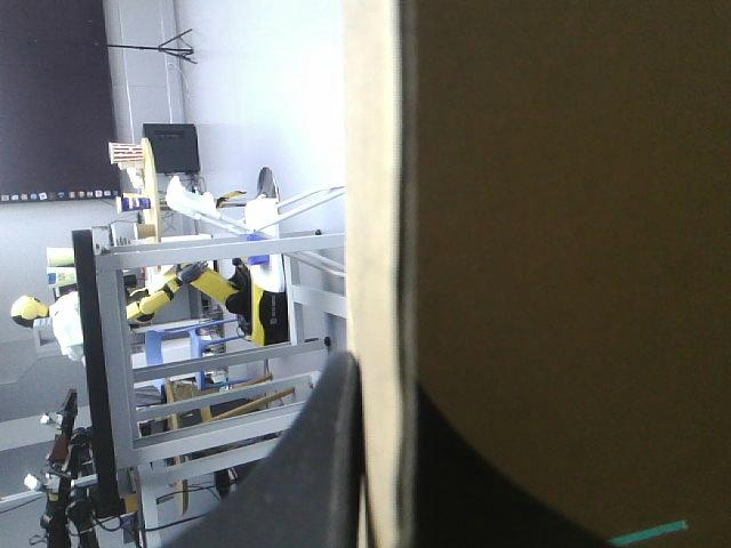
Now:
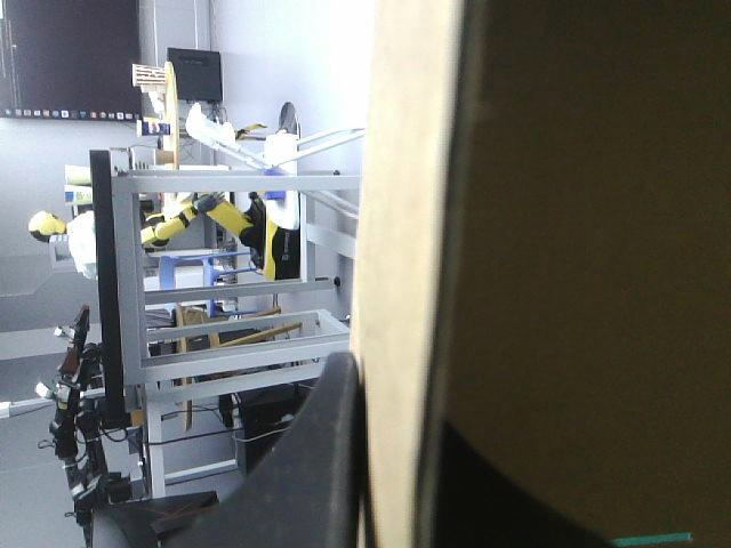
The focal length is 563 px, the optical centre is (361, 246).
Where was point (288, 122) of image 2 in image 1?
[266, 187]
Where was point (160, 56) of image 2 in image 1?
[136, 133]
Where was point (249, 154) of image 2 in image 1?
[230, 221]
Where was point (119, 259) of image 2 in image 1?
[105, 338]
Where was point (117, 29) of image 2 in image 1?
[92, 111]
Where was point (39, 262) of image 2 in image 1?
[22, 347]
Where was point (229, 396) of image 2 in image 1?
[225, 472]
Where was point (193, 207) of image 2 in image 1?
[177, 278]
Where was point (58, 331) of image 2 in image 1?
[45, 418]
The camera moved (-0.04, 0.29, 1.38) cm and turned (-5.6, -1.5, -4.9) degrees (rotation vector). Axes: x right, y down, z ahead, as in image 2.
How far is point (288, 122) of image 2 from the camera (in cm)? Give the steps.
Match in image 1: (266, 187)
Lens distortion: small
Without the rotation = (266, 187) rotated by (5.6, 1.5, 4.9) degrees = (288, 124)
Parallax in y = 124 - 122 = 2 px, too small to triangulate
Estimated depth ~ 366.9 cm
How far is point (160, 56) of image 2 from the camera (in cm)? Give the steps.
Match in image 1: (136, 133)
Lens distortion: small
Without the rotation = (136, 133) rotated by (5.6, 1.5, 4.9) degrees = (160, 57)
Parallax in y = 57 - 56 = 1 px, too small to triangulate
Estimated depth ~ 567.4 cm
